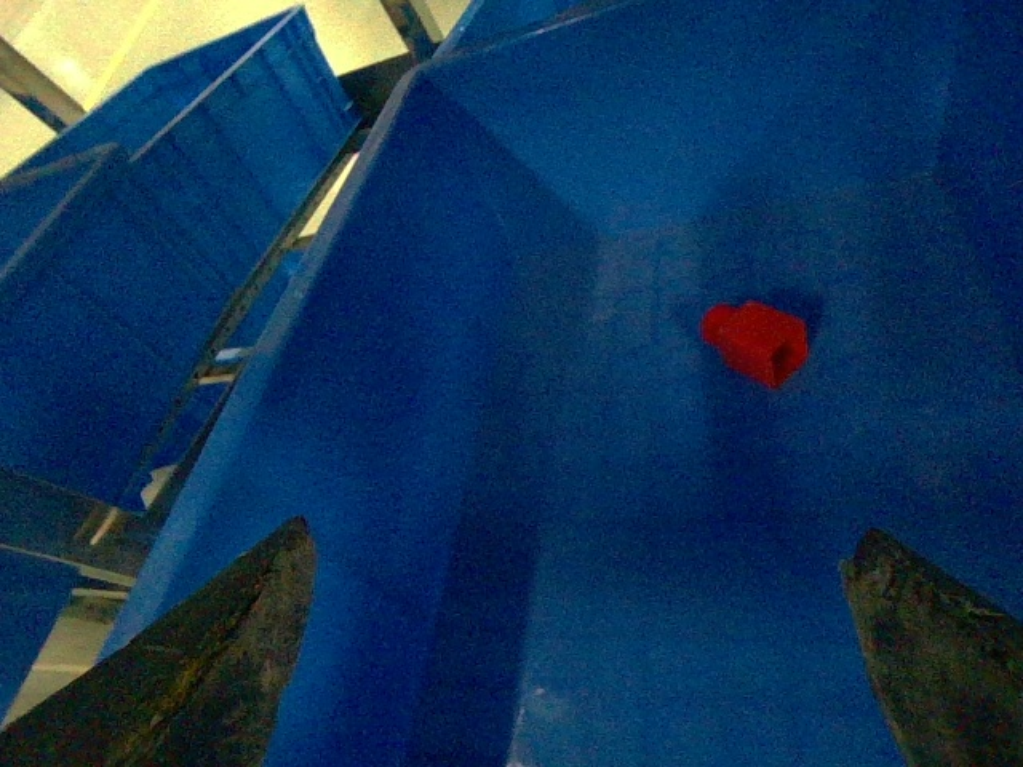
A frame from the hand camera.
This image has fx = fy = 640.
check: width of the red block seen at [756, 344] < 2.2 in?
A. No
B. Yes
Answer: B. Yes
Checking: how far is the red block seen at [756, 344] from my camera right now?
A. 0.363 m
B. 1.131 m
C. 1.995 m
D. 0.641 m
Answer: A. 0.363 m
